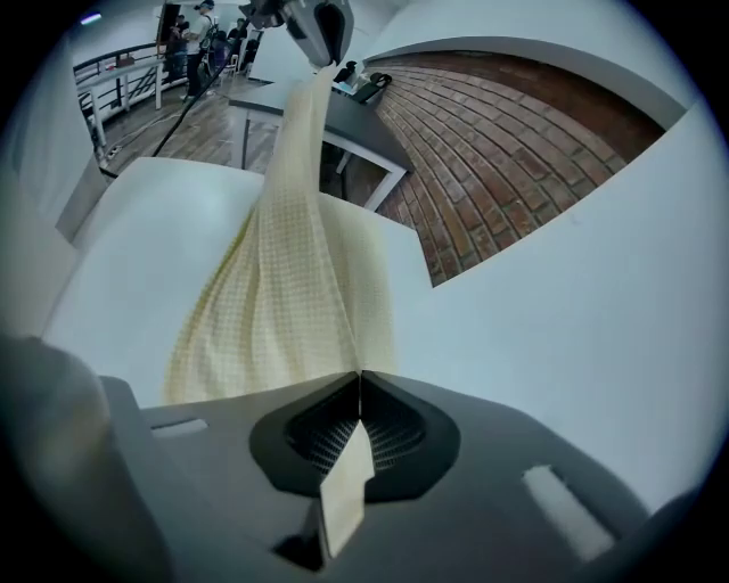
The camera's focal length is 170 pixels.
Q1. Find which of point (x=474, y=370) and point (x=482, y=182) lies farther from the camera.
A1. point (x=482, y=182)

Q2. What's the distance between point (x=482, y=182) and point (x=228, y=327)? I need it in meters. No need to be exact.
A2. 0.69

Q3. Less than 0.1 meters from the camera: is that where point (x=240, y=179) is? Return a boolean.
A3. false

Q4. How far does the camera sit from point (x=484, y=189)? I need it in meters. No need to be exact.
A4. 0.42

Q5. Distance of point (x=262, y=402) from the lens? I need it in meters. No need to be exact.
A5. 0.06

